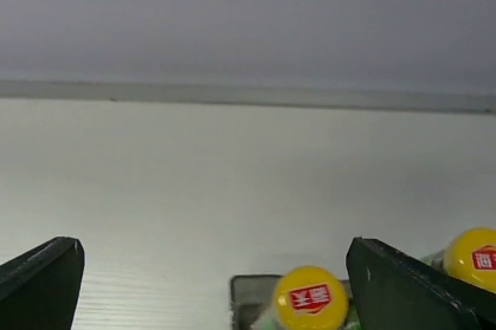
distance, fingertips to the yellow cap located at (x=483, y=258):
5.6 inches
